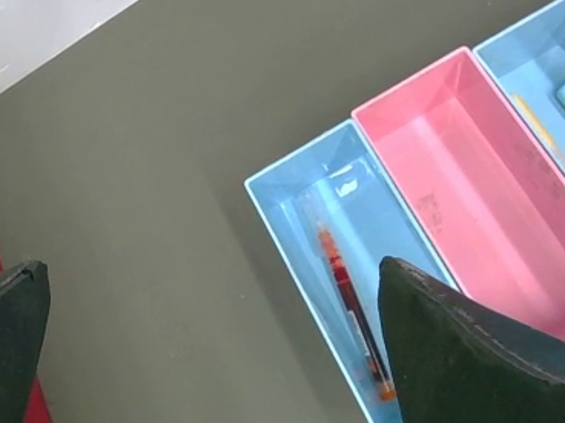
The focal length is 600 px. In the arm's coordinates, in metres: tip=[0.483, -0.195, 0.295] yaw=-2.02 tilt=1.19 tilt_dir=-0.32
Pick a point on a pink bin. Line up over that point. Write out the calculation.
Pink bin: at (524, 249)
Where the gripper would land: (325, 334)
Error right in the picture ≈ 0.114 m
Error up in the picture ≈ 0.053 m
Picture right, in the arm's axes = (cos(yaw), sin(yaw)) = (cos(-2.02), sin(-2.02)) = (-0.434, -0.901)
Picture up, in the arm's axes = (-sin(yaw), cos(yaw)) = (0.901, -0.434)
Move = error right · picture right + error up · picture up = 0.114 · (-0.434, -0.901) + 0.053 · (0.901, -0.434) = (-0.002, -0.126) m
New position = tip + move = (0.483, -0.195) + (-0.002, -0.126) = (0.481, -0.321) m
Length of the move = √((-0.002)² + (-0.126)²) = 0.126 m
Already lined up (within 0.02 m)? 0.126 ≥ 0.02, so no
